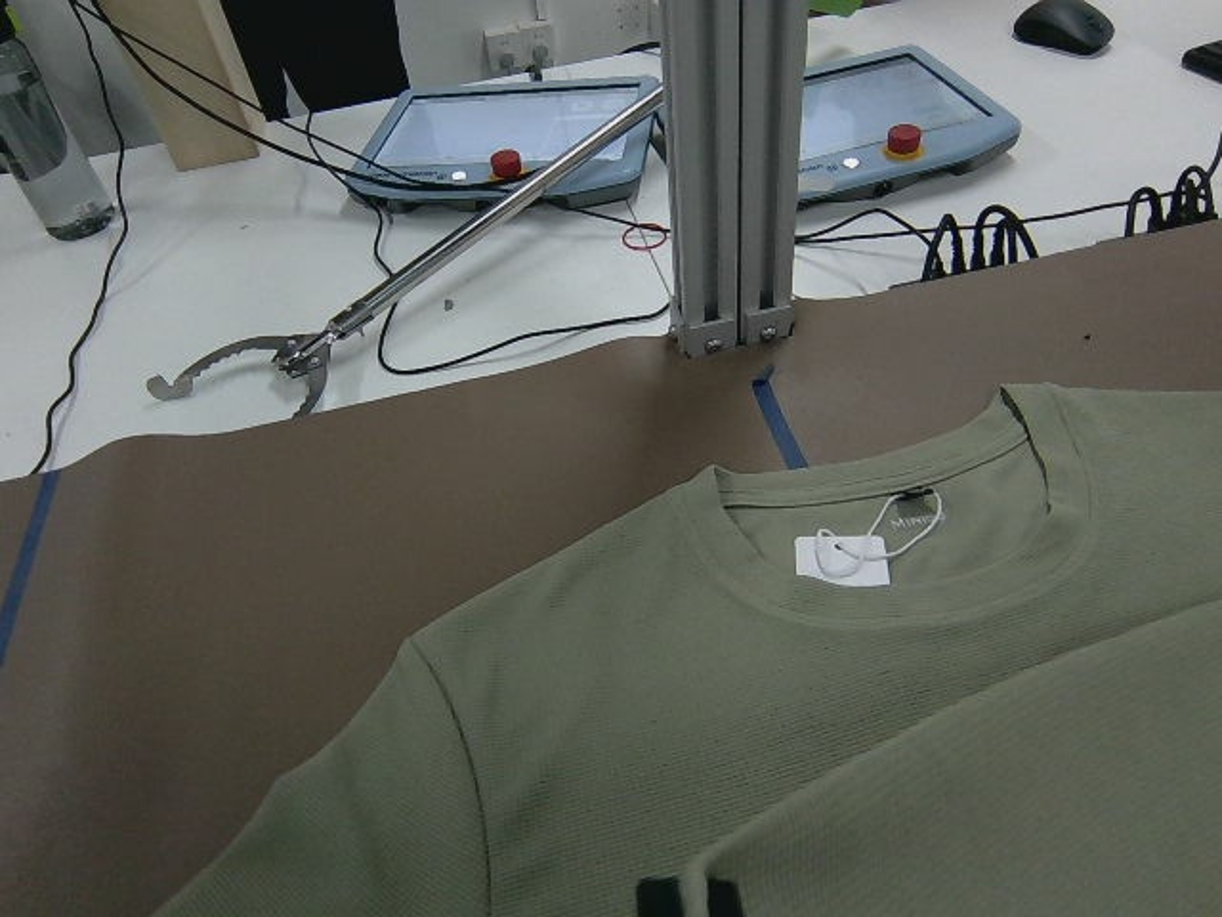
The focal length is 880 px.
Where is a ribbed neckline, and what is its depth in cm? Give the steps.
Location: (1024, 411)
Edge pixels: (709, 578), (1089, 474)
Span in the image = √((1089 - 709)² + (578 - 474)²) = 394 px
True span ≈ 19.1 cm
Depth = focal length · true span / span in the image = 880 · 19.1 / 394 = 42.7 cm
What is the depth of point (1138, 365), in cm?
47.6
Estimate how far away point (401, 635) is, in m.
0.402
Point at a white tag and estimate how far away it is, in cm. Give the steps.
Location: (816, 554)
Edge pixels: (797, 560), (886, 560)
Span in the image = 886 - 797 = 89 px
True span ≈ 4.0 cm
Depth = focal length · true span / span in the image = 880 · 4.0 / 89 = 39.6 cm
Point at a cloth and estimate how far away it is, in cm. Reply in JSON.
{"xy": [625, 702], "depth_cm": 36.5}
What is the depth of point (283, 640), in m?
0.405
